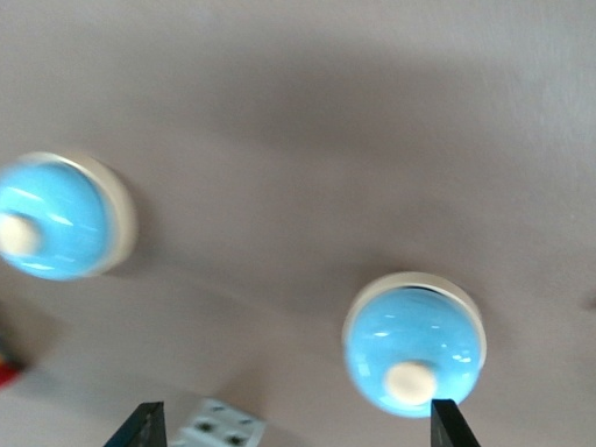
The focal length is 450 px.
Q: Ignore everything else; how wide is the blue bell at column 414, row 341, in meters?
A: 0.063 m
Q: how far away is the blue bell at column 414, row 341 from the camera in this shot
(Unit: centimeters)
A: 18.4 cm
